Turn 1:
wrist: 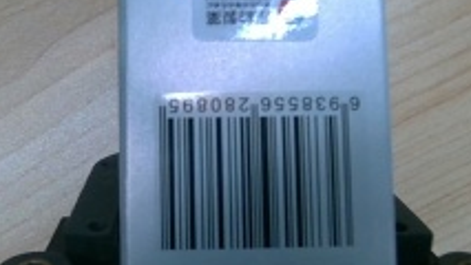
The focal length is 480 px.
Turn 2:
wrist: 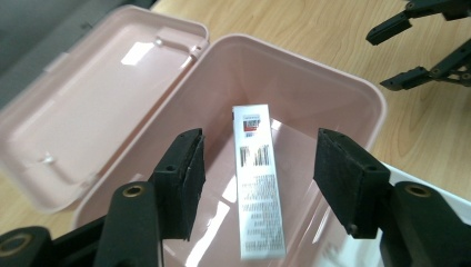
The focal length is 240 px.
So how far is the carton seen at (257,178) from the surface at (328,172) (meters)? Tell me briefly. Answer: Roughly 0.119 m.
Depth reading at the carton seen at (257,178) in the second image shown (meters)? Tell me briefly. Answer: Depth: 0.206 m.
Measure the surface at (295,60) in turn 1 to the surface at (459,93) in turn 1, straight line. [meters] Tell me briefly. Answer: It comes to 0.111 m.
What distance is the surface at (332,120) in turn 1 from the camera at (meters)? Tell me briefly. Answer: It's roughly 0.071 m from the lens.
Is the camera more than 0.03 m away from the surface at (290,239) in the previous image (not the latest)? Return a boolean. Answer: True
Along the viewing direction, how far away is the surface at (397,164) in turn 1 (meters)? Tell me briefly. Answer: Approximately 0.158 m.
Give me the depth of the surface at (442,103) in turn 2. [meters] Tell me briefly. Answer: I'd estimate 0.309 m.
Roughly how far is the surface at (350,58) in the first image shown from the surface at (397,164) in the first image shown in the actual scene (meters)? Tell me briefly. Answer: Around 0.094 m, point to point.
